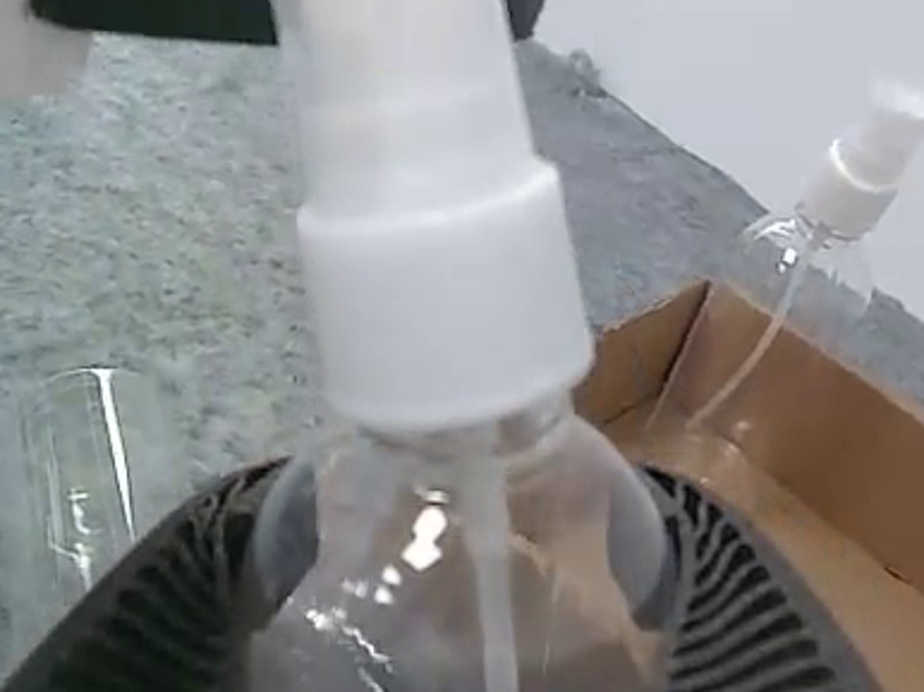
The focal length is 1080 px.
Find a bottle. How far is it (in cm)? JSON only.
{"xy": [458, 571], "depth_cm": 9.4}
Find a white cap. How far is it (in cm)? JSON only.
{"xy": [853, 187], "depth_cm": 28.7}
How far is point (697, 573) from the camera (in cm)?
10.4
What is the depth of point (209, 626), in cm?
9.8
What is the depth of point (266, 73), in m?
0.51
